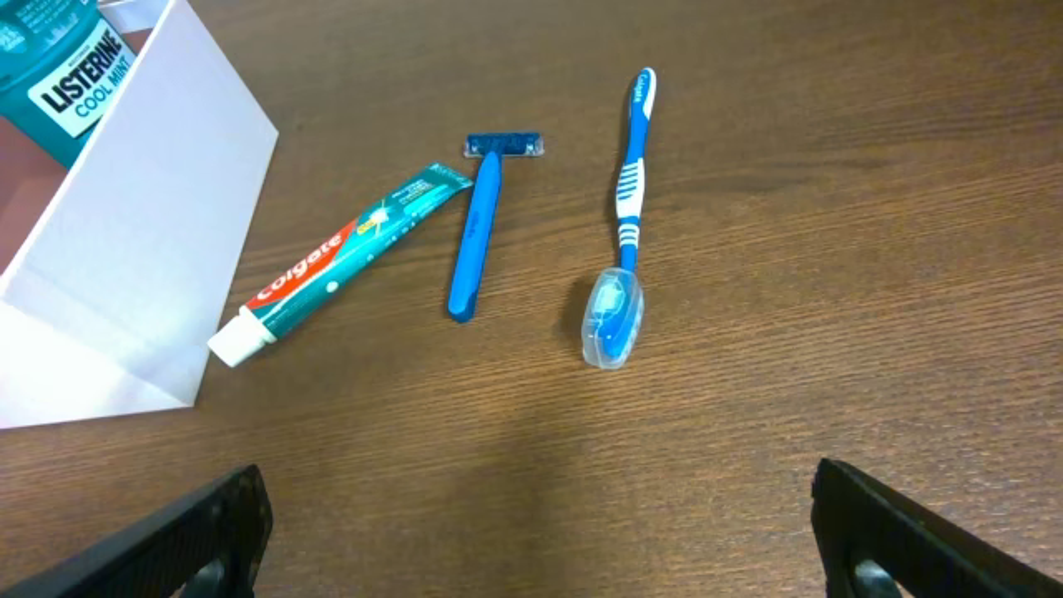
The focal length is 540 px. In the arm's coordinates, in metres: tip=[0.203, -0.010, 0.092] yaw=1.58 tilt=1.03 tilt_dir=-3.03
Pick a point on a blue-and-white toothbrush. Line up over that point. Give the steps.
Blue-and-white toothbrush: pixel (610, 318)
Where the gripper would land: (579, 572)
Gap right in the picture ≈ 0.018 m
Gap up in the picture ≈ 0.085 m
Picture right, in the arm's axes = (cos(yaw), sin(yaw)) = (cos(1.58), sin(1.58)) = (-0.009, 1.000)
Picture up, in the arm's axes = (-sin(yaw), cos(yaw)) = (-1.000, -0.009)
Move = gap right * picture right + gap up * picture up = 0.018 * (-0.009, 1.000) + 0.085 * (-1.000, -0.009) = (-0.085, 0.017) m
Target = tip + move = (0.203, -0.010) + (-0.085, 0.017) = (0.118, 0.007) m
Length of the move = sqrt((-0.085)^2 + 0.017^2) = 0.087 m
Lined up before the move (within 0.02 m)? 0.087 >= 0.02, so no
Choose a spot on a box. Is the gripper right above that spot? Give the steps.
Box: pixel (120, 243)
Where the gripper would land: (579, 572)
Gap right in the picture ≈ -0.174 m
Gap up in the picture ≈ 0.113 m
Picture right, in the arm's axes = (cos(yaw), sin(yaw)) = (cos(1.58), sin(1.58)) = (-0.009, 1.000)
Picture up, in the arm's axes = (-sin(yaw), cos(yaw)) = (-1.000, -0.009)
Move = gap right * picture right + gap up * picture up = -0.174 * (-0.009, 1.000) + 0.113 * (-1.000, -0.009) = (-0.111, -0.175) m
Target = tip + move = (0.203, -0.010) + (-0.111, -0.175) = (0.092, -0.185) m
Length of the move = sqrt((-0.111)^2 + (-0.175)^2) = 0.207 m
Lined up (within 0.02 m)? 0.207 >= 0.02, so no
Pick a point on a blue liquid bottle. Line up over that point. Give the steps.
Blue liquid bottle: pixel (68, 57)
Where the gripper would land: (579, 572)
Gap right in the picture ≈ -0.207 m
Gap up in the picture ≈ 0.195 m
Picture right, in the arm's axes = (cos(yaw), sin(yaw)) = (cos(1.58), sin(1.58)) = (-0.009, 1.000)
Picture up, in the arm's axes = (-sin(yaw), cos(yaw)) = (-1.000, -0.009)
Move = gap right * picture right + gap up * picture up = -0.207 * (-0.009, 1.000) + 0.195 * (-1.000, -0.009) = (-0.193, -0.209) m
Target = tip + move = (0.203, -0.010) + (-0.193, -0.209) = (0.010, -0.219) m
Length of the move = sqrt((-0.193)^2 + (-0.209)^2) = 0.284 m
Lined up before the move (within 0.02 m)? 0.284 >= 0.02, so no
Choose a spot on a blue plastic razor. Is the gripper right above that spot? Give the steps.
Blue plastic razor: pixel (489, 147)
Where the gripper would land: (579, 572)
Gap right in the picture ≈ -0.039 m
Gap up in the picture ≈ 0.208 m
Picture right, in the arm's axes = (cos(yaw), sin(yaw)) = (cos(1.58), sin(1.58)) = (-0.009, 1.000)
Picture up, in the arm's axes = (-sin(yaw), cos(yaw)) = (-1.000, -0.009)
Move = gap right * picture right + gap up * picture up = -0.039 * (-0.009, 1.000) + 0.208 * (-1.000, -0.009) = (-0.208, -0.041) m
Target = tip + move = (0.203, -0.010) + (-0.208, -0.041) = (-0.005, -0.051) m
Length of the move = sqrt((-0.208)^2 + (-0.041)^2) = 0.212 m
Lined up (within 0.02 m)? 0.212 >= 0.02, so no
